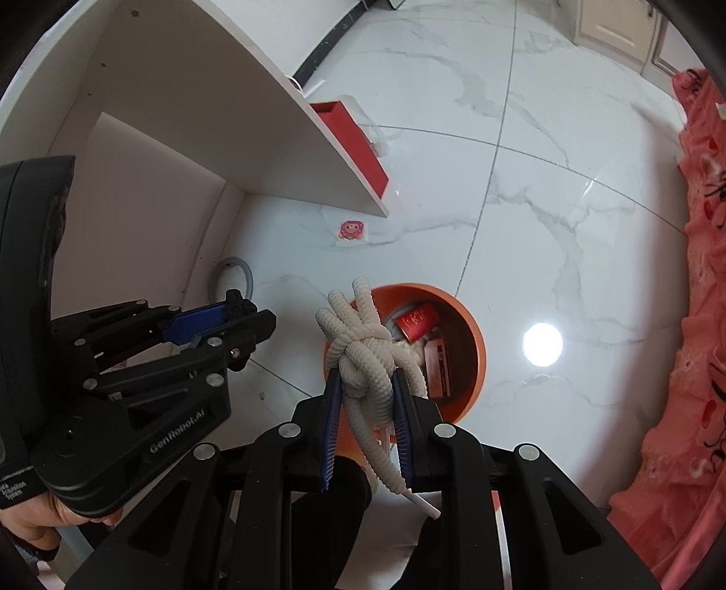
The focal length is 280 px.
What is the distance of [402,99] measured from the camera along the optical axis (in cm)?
70.6

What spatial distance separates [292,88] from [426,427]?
38.8cm

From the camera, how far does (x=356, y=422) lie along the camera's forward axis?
123mm

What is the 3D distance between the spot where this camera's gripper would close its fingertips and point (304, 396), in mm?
634

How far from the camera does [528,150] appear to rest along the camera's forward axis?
55.8 cm

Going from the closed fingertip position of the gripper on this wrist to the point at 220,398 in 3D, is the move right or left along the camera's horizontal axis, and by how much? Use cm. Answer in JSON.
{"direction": "left", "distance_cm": 5.2}

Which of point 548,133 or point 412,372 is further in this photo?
point 548,133

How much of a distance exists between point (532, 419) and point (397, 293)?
423mm

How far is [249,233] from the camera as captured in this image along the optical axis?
0.845m

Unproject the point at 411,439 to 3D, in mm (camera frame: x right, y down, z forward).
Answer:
(15, 39, 76)

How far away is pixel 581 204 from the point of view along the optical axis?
1.637 feet

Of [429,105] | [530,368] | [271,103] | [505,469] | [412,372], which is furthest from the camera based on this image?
[429,105]

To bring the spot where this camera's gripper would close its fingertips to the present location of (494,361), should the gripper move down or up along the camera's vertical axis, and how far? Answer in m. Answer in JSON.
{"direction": "down", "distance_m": 0.079}

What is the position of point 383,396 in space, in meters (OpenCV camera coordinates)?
(0.009, 0.037, 0.112)

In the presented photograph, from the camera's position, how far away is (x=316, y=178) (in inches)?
21.95

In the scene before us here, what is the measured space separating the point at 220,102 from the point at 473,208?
576 millimetres

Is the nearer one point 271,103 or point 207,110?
point 271,103

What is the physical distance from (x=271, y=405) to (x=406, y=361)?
724 millimetres

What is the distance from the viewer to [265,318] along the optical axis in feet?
0.499

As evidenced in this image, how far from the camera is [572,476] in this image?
435mm

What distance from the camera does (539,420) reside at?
497 millimetres

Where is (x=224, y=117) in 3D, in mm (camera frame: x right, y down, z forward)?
(-231, -322, 351)

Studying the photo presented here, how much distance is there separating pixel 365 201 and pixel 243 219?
0.490 meters

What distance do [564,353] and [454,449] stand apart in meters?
0.605

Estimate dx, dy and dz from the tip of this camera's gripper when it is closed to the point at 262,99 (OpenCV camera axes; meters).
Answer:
(-0.136, -0.323, 0.159)

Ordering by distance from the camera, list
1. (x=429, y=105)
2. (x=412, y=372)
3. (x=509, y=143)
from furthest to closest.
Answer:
(x=429, y=105)
(x=509, y=143)
(x=412, y=372)
